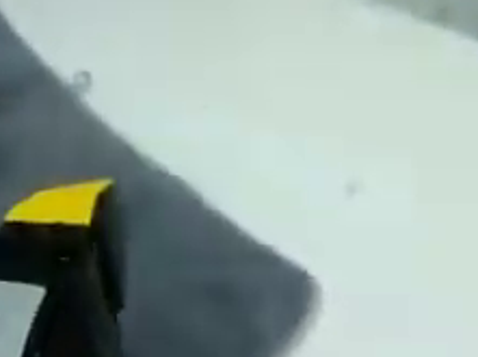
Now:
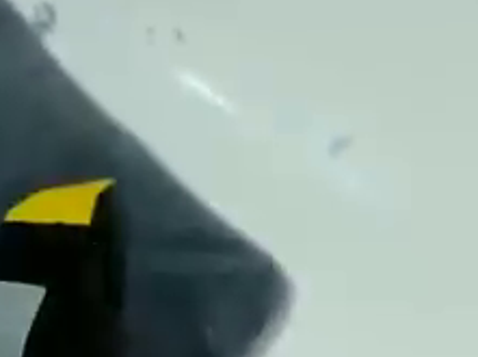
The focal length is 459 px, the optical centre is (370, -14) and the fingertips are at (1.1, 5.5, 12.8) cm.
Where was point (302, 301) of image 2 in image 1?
[333, 302]
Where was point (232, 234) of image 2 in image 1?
[265, 249]
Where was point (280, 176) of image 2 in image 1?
[303, 207]
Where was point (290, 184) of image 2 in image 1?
[313, 214]
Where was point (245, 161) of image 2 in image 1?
[271, 195]
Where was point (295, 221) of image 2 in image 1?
[319, 241]
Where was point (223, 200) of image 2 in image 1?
[256, 224]
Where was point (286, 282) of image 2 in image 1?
[318, 286]
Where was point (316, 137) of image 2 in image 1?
[332, 179]
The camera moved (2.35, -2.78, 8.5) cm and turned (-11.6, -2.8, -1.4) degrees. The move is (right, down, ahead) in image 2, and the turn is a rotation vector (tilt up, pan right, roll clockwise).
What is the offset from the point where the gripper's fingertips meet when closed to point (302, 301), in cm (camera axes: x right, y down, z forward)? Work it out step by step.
Same point in image 1: (333, 302)
Lens distortion: significant, but it mostly cancels in the depth
Corrected for the turn = (333, 302) rotated by (11.6, 2.8, 1.4) degrees = (352, 179)
Shift in y = 179 - 301 = -122 px
Pixels from centre = 179 - (-14) = 193 px
Depth = (focal length · move down - pixels from centre · move ahead) / shift = (459 · (-2.78) - 193 · 8.5) / (-122) = (-1276.02 - 1640.5) / (-122) = -2916.52 / (-122) = 23.9 cm
Right of the camera ≈ -4.3 cm
Down from the camera ≈ 19.9 cm
From the fingertips = (right, down, depth) - fingertips = (-4.3, 19.9, 23.9) - (1.1, 5.5, 12.8) = (-5.4, 14.4, 11.1) cm
Between the fingers? no
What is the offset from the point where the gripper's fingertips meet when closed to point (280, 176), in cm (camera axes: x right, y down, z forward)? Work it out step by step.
Same point in image 1: (303, 207)
Lens distortion: too large to triangulate
Depth ≈ 32.7 cm
Right of the camera ≈ -7.0 cm
Down from the camera ≈ 14.6 cm
From the fingertips = (right, down, depth) - fingertips = (-7.0, 14.6, 32.7) - (1.1, 5.5, 12.8) = (-8.1, 9.1, 19.9) cm
Between the fingers? no
